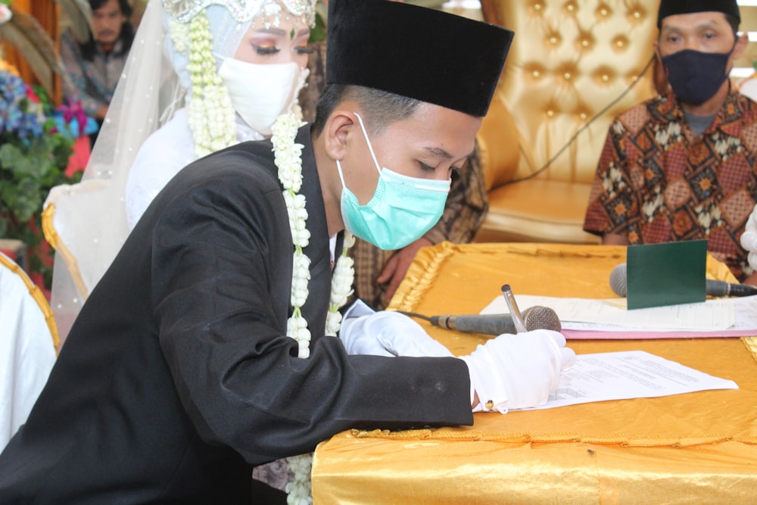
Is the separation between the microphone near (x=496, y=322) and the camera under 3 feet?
Nope.

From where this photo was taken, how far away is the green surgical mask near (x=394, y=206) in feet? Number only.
5.2

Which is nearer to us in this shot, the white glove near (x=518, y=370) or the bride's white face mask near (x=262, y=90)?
white glove

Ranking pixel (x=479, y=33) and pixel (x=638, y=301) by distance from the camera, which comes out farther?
pixel (x=638, y=301)

